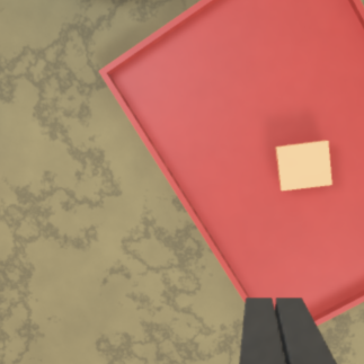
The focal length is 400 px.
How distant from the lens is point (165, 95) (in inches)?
13.82

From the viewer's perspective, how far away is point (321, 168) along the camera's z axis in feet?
1.031

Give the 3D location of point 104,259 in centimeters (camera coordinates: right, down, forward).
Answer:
(-7.2, 7.4, 38.2)

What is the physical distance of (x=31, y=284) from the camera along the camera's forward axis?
398 millimetres

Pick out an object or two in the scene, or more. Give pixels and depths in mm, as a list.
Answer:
- block [303, 165]: 317 mm
- tray [292, 88]: 331 mm

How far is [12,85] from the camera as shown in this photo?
37.7 centimetres

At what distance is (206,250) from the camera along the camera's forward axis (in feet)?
1.193

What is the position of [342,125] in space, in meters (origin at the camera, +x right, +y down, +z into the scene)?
(0.136, -0.047, 0.327)

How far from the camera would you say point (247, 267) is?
0.356 meters

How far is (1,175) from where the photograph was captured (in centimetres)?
39.0

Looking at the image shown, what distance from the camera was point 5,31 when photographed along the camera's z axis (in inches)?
14.67
